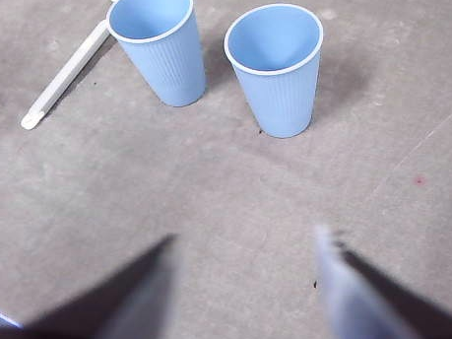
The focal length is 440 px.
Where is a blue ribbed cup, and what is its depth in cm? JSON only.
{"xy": [151, 21], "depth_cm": 45.3}
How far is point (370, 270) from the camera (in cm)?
10.5
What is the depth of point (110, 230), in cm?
41.8
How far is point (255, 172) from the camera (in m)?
0.427
